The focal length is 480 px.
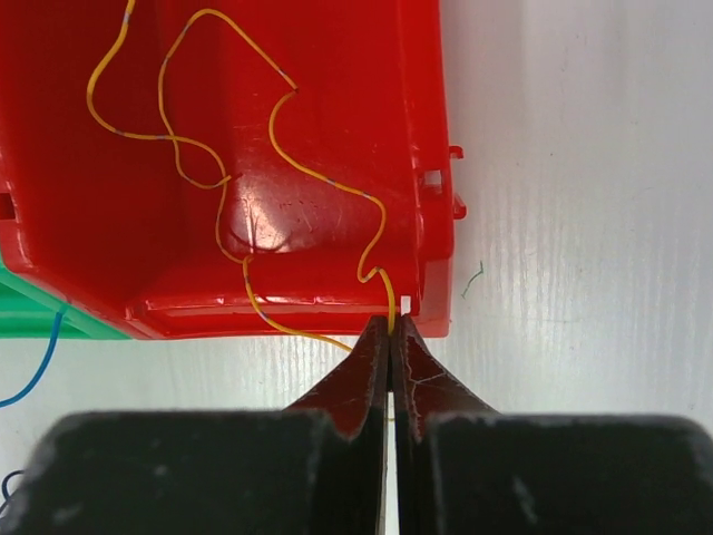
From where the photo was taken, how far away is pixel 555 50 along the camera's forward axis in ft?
0.557

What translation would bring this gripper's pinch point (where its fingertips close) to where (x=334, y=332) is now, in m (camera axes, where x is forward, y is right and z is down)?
(0.023, -0.018, 0.006)

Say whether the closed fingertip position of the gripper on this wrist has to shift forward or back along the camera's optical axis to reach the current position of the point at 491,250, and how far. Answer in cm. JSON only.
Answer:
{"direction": "forward", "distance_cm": 4.1}

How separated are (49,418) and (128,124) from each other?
163 millimetres

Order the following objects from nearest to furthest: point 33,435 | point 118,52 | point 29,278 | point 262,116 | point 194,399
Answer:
point 29,278
point 118,52
point 262,116
point 194,399
point 33,435

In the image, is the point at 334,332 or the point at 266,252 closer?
the point at 334,332

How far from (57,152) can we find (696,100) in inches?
8.29

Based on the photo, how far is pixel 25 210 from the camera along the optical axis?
134 mm

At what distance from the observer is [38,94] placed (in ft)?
0.450

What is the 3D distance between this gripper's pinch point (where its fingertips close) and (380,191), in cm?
6.1

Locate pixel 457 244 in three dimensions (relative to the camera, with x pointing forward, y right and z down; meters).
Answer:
(0.192, 0.041, -0.009)

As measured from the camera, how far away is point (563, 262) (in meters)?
0.185

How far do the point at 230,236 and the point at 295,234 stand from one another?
28mm

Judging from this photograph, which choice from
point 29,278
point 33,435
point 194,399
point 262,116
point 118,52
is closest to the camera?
point 29,278

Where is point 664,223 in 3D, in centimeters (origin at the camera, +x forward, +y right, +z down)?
(17.5, 11.8, -1.7)

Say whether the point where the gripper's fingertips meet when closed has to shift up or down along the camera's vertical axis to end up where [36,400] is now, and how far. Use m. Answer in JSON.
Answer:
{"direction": "down", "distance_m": 0.048}

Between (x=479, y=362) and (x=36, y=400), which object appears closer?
(x=479, y=362)

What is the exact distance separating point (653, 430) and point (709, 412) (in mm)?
206

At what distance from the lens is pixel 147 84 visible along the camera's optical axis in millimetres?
182

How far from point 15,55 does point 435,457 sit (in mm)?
151

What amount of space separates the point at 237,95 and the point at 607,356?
0.182 metres

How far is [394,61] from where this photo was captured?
0.582 ft

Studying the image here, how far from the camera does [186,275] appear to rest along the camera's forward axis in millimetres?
182

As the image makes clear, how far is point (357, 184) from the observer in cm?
19.0

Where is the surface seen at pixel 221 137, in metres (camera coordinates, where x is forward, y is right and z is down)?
(0.195, -0.053, -0.051)

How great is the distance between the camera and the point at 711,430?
18.8 cm

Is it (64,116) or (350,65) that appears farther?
(350,65)
